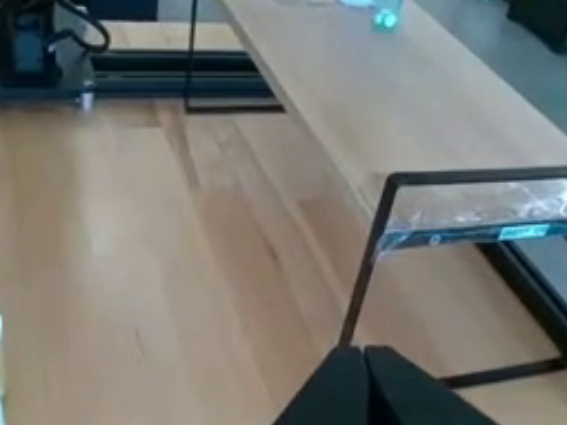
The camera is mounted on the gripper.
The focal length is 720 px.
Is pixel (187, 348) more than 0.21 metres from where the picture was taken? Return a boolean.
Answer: true
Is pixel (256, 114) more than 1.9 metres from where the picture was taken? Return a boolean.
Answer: false
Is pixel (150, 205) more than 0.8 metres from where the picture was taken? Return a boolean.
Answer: false
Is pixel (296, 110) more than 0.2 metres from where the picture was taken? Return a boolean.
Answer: true
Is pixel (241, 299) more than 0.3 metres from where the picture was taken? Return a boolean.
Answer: true
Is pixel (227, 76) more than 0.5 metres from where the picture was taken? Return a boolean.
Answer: true
